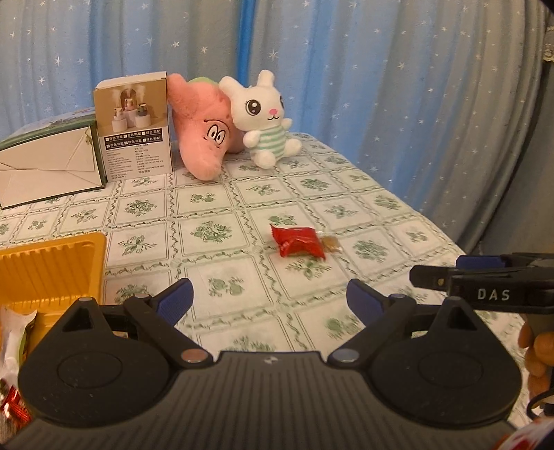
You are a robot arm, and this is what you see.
Seen from the camera, the surface at (94, 211) lies at a depth of 35 cm.
Along the camera's viewing axis, the surface at (407, 122) is 71 cm out.
Seen from the camera, the surface at (451, 214) lies further off than the surface at (242, 153) by about 41 cm.
